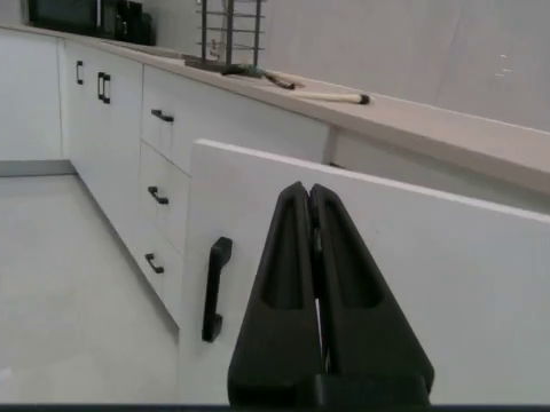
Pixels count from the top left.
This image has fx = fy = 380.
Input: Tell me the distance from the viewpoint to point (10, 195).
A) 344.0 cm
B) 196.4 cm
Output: B
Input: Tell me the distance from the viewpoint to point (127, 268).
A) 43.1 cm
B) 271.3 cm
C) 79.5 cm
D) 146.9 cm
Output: D
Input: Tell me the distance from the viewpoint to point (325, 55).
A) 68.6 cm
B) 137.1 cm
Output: B
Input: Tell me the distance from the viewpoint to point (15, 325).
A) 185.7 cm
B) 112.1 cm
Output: B
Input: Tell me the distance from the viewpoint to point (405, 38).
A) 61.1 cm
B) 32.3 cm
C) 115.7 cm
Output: C
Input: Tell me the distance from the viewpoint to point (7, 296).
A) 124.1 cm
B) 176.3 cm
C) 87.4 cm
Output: A
